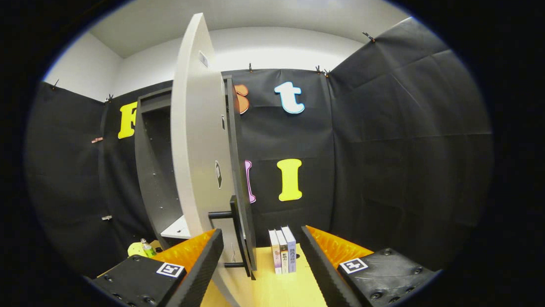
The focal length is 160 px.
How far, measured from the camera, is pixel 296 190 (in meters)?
0.98

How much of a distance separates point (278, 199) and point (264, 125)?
528mm

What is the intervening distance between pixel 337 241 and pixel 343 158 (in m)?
0.96

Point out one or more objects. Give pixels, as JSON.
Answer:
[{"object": "half-open cabinet door", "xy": [198, 140]}]

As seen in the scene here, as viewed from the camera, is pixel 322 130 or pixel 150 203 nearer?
pixel 150 203

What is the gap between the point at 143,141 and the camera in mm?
454

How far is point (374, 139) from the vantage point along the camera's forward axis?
0.71 metres

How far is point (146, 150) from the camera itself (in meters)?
0.47

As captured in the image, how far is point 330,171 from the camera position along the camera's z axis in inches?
40.10

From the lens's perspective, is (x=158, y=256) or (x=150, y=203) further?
(x=150, y=203)

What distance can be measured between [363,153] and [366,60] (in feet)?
1.98

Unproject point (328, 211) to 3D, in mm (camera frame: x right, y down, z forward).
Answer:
(393, 449, 1009)

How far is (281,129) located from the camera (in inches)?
38.26

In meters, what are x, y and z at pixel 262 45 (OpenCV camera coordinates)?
(-0.062, -0.979, 1.001)

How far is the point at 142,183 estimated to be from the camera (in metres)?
0.42

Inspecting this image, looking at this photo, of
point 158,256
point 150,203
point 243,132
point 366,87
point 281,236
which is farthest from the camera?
point 243,132

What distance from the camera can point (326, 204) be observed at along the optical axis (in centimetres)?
100.7

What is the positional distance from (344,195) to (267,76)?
103.1 centimetres
